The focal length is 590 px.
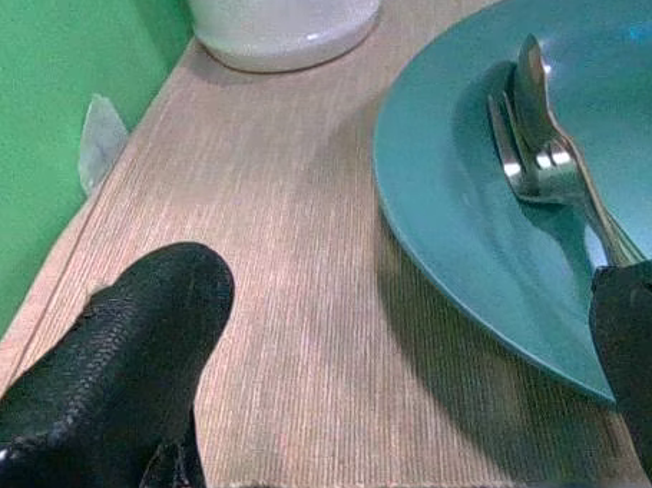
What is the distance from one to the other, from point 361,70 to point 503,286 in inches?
6.69

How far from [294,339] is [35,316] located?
10.0 centimetres

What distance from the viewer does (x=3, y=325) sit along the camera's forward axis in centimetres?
21.3

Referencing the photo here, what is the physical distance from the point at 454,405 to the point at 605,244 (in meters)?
0.063

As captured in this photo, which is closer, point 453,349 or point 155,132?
point 453,349

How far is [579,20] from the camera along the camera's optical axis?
9.59 inches

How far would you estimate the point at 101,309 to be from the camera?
0.077 meters

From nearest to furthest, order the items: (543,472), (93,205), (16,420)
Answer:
(16,420)
(543,472)
(93,205)

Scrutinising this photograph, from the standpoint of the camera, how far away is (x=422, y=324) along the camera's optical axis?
178mm

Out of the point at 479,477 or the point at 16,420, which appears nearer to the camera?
the point at 16,420

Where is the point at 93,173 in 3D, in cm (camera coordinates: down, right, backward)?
(-3.0, -10.0, -25.7)

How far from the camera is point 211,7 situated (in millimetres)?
291

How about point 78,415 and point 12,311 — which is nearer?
point 78,415

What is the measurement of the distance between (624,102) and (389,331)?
0.138m

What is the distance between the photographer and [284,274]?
0.670ft

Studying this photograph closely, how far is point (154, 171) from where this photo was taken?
26.4 centimetres

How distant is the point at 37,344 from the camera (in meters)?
0.209

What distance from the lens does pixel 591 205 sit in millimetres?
172

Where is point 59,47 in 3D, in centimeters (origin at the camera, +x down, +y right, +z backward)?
(-8.0, -10.9, -24.2)

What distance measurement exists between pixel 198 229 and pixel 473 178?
4.21 inches

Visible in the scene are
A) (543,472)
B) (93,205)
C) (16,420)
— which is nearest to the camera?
(16,420)

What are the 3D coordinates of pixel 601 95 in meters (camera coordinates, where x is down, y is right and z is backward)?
(-0.061, 0.112, -0.230)

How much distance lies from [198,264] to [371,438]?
8.7 centimetres
